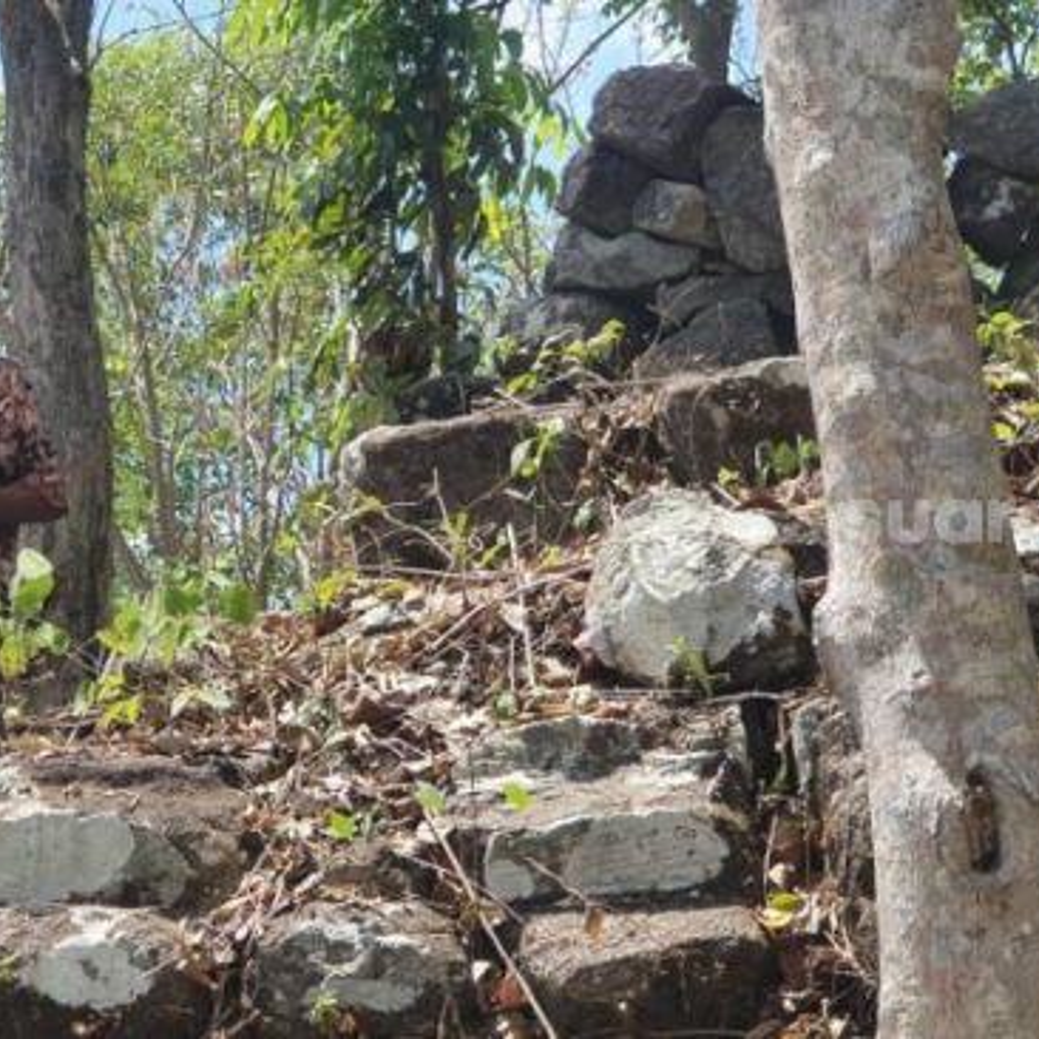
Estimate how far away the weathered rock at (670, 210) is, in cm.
846.1
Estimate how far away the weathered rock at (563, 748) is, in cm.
452.1
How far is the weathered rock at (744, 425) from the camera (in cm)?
573.4
